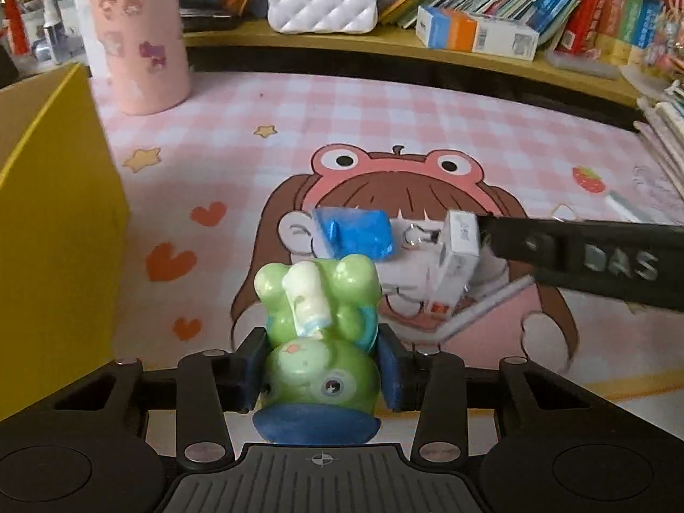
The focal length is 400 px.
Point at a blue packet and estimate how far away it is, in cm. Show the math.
Position in the image: (357, 233)
Endpoints: (318, 232), (392, 236)
Size in pixels = sqrt((392 - 318)**2 + (236 - 232)**2) = 74 px
Actual size ~ 4.4 cm
Depth = focal length * actual size / size in pixels = 400 * 4.4 / 74 = 23.8 cm
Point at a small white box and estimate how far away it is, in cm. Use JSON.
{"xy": [458, 265], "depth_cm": 19.2}
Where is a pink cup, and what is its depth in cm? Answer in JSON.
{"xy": [138, 28], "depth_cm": 31.0}
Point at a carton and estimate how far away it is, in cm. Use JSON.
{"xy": [474, 30], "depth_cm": 40.2}
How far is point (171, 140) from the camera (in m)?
0.341
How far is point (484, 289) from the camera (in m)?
0.238
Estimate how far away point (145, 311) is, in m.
0.218
